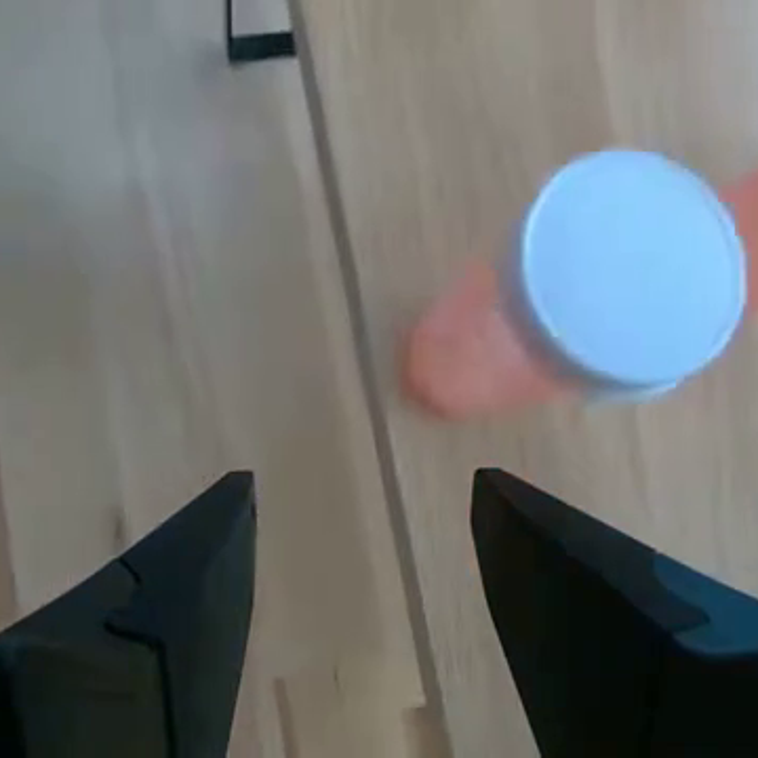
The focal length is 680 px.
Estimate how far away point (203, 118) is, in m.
0.286
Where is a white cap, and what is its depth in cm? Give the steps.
Position in the image: (626, 272)
Opposite edges: (528, 212), (732, 331)
Size in pixels = √((732 - 528)² + (331 - 212)²) = 236 px
Actual size ≈ 2.5 cm
Depth = focal length × actual size / size in pixels = 680 × 2.5 / 236 = 7.2 cm
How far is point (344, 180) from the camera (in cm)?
13.6
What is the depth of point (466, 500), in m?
0.129
